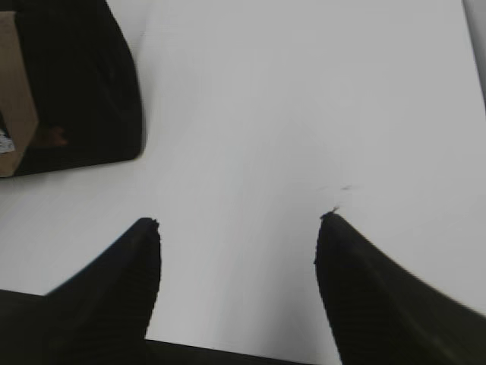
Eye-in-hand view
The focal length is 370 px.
Along the approach direction, how far is the black bag near 77,91 past the fingertips (m)?
About 0.231 metres
L/R offset to the black bag near 77,91 from the tips (m)?
Left 0.139 metres
